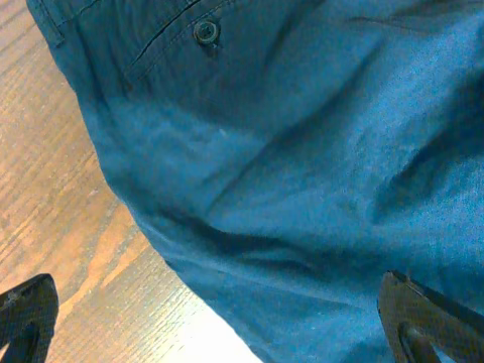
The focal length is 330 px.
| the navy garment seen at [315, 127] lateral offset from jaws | right 55 mm |
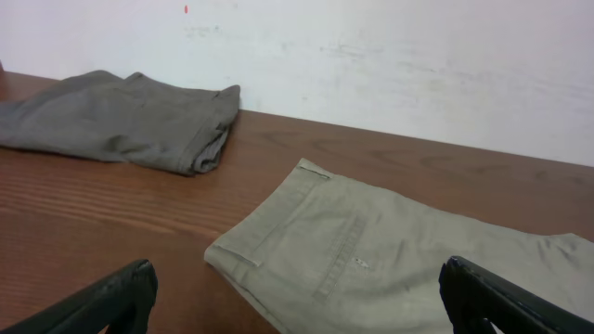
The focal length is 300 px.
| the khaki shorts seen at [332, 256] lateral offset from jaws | right 36 mm |
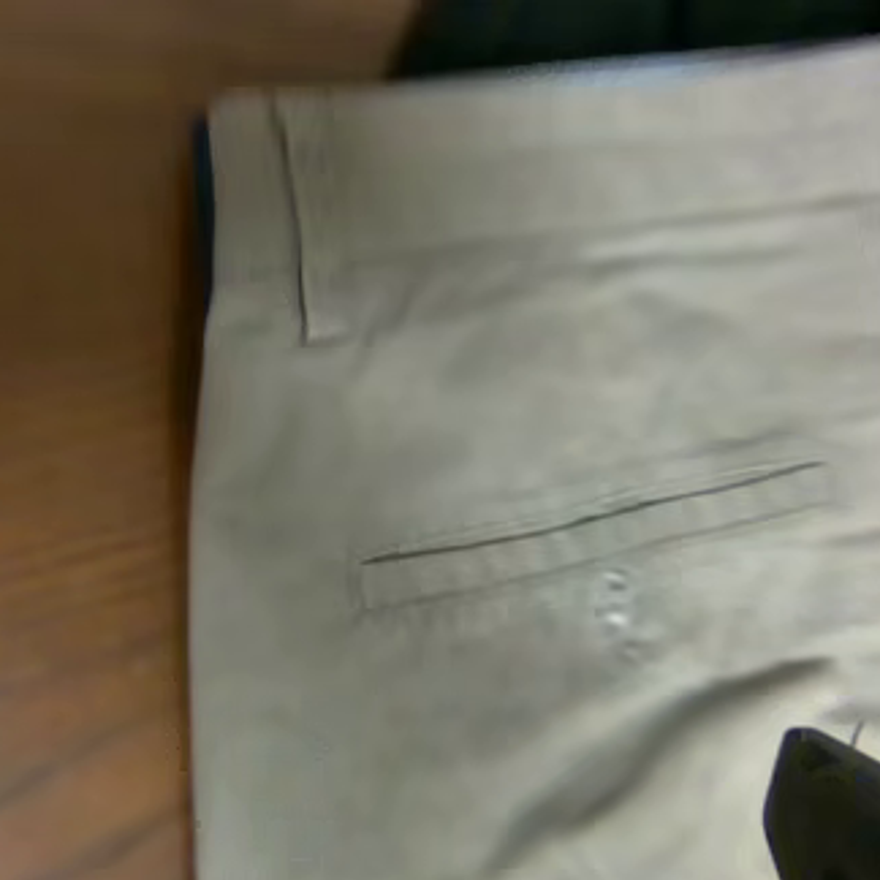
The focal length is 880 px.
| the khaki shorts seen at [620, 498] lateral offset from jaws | right 72 mm |
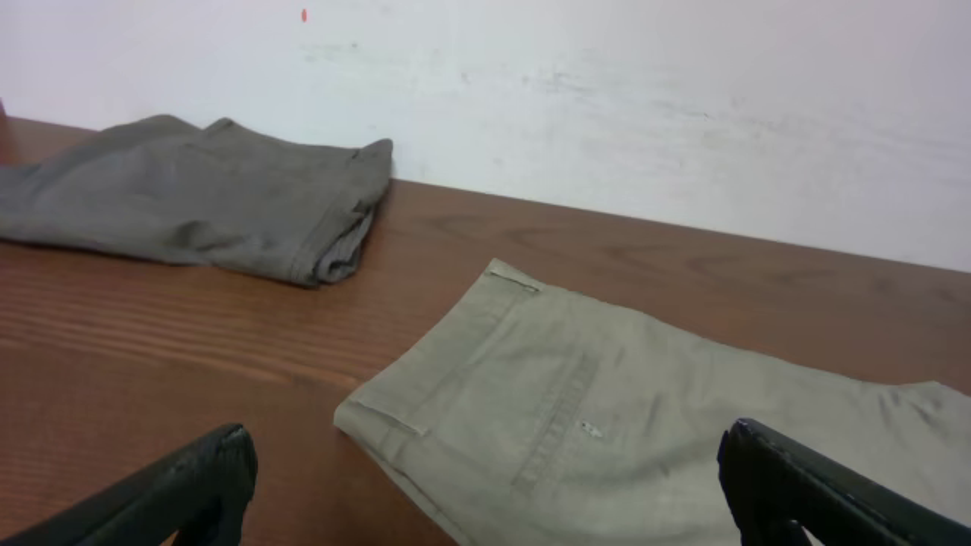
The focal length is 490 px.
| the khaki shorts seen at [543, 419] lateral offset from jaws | right 36 mm |
